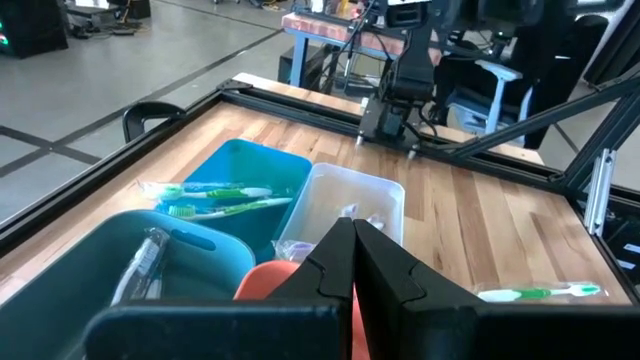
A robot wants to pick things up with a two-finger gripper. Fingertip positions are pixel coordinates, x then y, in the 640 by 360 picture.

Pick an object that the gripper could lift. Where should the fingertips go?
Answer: [[570, 279], [594, 303]]

